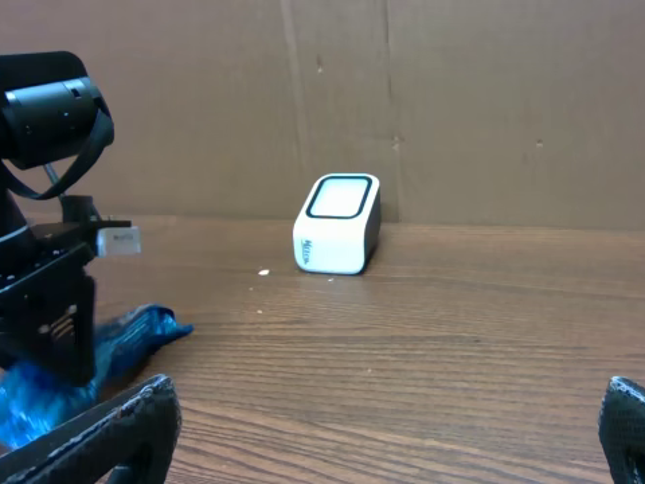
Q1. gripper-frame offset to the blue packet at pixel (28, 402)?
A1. Move the gripper 253 millimetres to the left, 159 millimetres down and 156 millimetres forward.

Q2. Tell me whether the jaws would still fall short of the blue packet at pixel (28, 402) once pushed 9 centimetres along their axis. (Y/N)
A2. Y.

